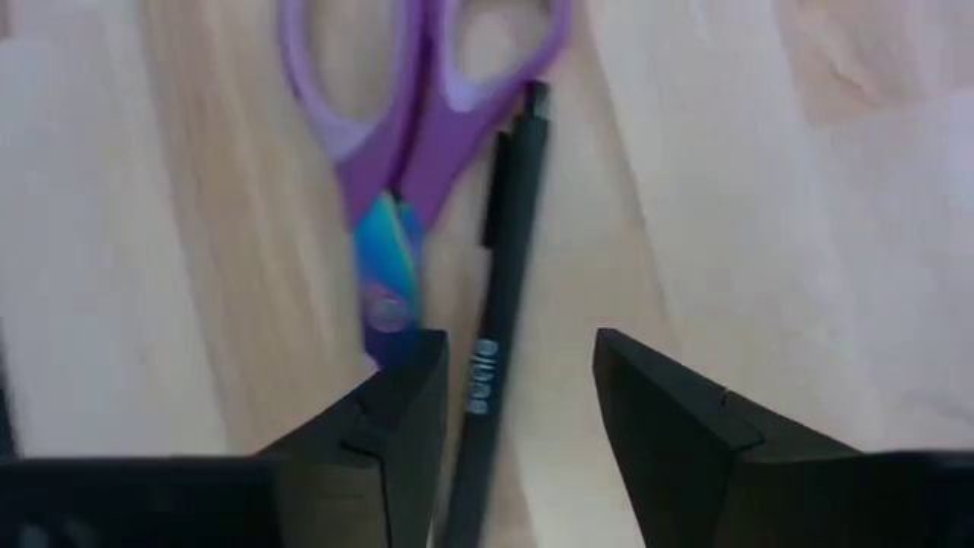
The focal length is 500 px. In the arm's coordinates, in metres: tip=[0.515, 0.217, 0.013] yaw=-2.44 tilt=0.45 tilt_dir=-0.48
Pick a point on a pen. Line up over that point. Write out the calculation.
Pen: pixel (490, 329)
Going straight down, the gripper lands at: (536, 347)
Offset right in the picture ≈ -0.010 m
Offset up in the picture ≈ 0.005 m
Picture right, in the arm's axes = (cos(yaw), sin(yaw)) = (cos(-2.44), sin(-2.44)) = (-0.764, -0.645)
Picture up, in the arm's axes = (-sin(yaw), cos(yaw)) = (0.645, -0.764)
Move = offset right · picture right + offset up · picture up = -0.010 · (-0.764, -0.645) + 0.005 · (0.645, -0.764) = (0.011, 0.003) m
Goal = tip + move = (0.515, 0.217) + (0.011, 0.003) = (0.526, 0.220) m
Distance to move = √(0.011² + 0.003²) = 0.011 m
Lined up already (within 0.02 m)? 0.011 < 0.02, so yes
